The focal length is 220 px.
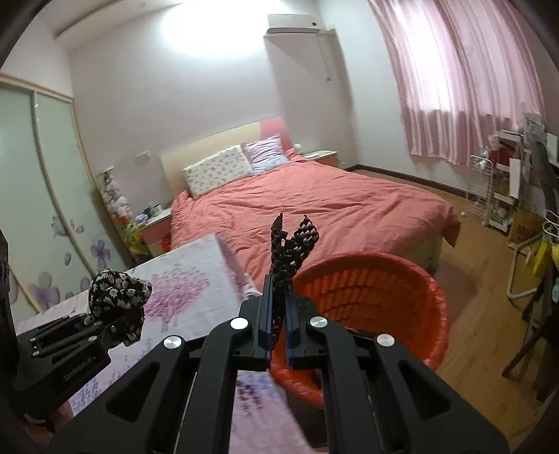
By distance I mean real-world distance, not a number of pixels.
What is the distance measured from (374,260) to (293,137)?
7.917 ft

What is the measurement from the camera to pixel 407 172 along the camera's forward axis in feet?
7.31

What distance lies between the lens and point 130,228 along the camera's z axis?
6.064ft

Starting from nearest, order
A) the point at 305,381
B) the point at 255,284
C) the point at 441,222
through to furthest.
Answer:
the point at 305,381, the point at 255,284, the point at 441,222

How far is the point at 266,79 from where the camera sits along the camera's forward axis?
2085 mm

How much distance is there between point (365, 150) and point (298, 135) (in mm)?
997

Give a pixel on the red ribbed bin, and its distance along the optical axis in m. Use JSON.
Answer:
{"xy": [376, 297], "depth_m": 0.366}

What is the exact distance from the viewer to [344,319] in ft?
1.39

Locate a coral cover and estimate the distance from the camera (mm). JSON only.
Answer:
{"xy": [314, 206], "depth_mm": 1159}

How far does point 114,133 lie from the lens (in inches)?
63.88

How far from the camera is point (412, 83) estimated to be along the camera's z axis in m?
1.51

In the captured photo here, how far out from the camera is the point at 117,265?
1.74 m

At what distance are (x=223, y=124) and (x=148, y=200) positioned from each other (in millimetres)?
1170

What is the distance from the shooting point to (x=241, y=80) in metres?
1.99

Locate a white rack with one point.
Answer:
(489,195)

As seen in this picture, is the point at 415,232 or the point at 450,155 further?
the point at 450,155

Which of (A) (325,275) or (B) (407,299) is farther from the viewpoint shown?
(A) (325,275)

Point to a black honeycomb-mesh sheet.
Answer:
[291, 248]

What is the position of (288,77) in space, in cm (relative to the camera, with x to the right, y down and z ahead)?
(10.4, -184.7, 216.3)

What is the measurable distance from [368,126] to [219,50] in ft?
6.83

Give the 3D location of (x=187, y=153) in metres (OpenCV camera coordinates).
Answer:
(-0.958, -0.771, 1.997)
